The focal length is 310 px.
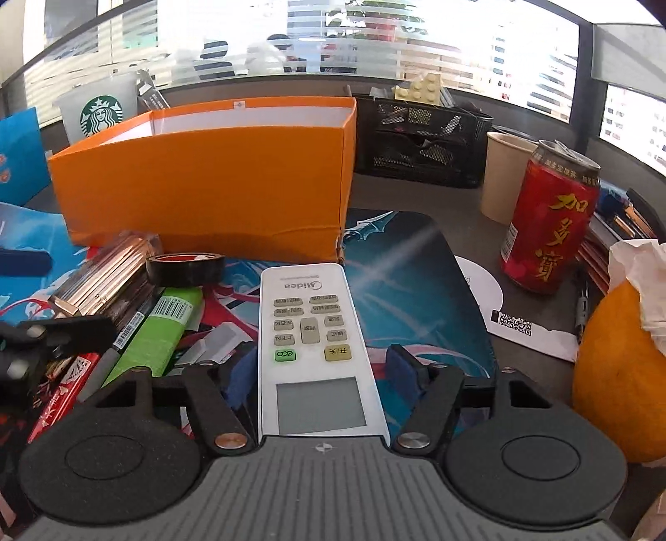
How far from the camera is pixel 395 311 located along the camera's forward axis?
19.6 cm

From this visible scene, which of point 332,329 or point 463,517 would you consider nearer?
point 463,517

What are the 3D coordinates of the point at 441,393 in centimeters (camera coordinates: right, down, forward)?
(3.2, 3.1, 7.4)

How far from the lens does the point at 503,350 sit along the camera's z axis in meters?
0.169

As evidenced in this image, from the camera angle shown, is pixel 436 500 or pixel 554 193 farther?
pixel 554 193

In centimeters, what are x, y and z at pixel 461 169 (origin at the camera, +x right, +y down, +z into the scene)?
(19.0, -14.4, 37.1)

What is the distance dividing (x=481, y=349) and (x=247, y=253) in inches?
7.16

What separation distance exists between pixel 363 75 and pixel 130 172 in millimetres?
372

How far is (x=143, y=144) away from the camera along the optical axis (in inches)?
7.34

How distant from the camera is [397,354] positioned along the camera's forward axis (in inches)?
4.54

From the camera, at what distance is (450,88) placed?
389 mm

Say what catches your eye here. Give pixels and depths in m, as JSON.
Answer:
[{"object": "green tube", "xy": [164, 329], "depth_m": 0.161}, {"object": "black tape roll", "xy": [185, 269], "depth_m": 0.178}, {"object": "open orange box", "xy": [216, 183], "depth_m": 0.202}, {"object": "paper cup", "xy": [504, 175], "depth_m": 0.276}, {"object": "dark desk", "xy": [416, 200], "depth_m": 0.341}, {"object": "blue printed mat", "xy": [408, 266], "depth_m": 0.234}]

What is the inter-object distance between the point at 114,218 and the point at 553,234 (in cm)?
35.8

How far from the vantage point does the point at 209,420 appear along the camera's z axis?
62 millimetres

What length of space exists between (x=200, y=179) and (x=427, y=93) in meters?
0.372

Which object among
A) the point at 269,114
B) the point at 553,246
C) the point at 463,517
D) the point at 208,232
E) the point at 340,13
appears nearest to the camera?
the point at 463,517

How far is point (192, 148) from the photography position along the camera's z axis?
7.34 inches

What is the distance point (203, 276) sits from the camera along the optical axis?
7.21 inches
